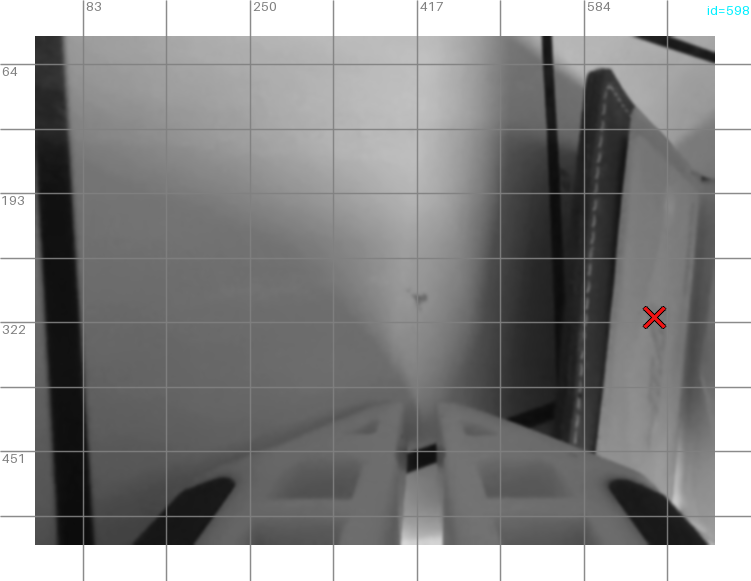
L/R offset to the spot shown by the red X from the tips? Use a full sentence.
Compared with the fingertips, the spot shown by the red X sits off to the side by 0.053 metres right.
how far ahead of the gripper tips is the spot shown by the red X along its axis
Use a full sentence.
Looking down the gripper's axis, the fingertips are behind the spot shown by the red X by 0.026 metres.
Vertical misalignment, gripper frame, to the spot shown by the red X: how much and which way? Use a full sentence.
The gripper-frame vertical offset from the gripper line to the spot shown by the red X comes out to 0.007 metres up.
